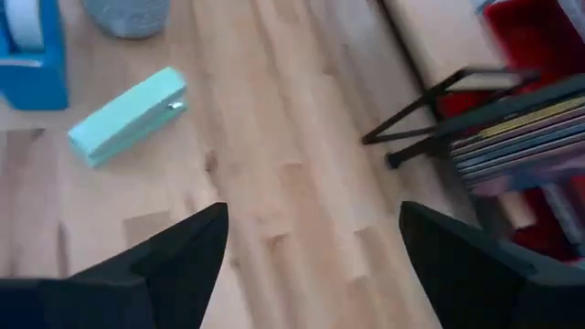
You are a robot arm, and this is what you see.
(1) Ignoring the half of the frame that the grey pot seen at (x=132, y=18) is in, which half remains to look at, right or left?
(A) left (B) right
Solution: (B) right
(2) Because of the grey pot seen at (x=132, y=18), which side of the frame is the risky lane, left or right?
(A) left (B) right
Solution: (A) left
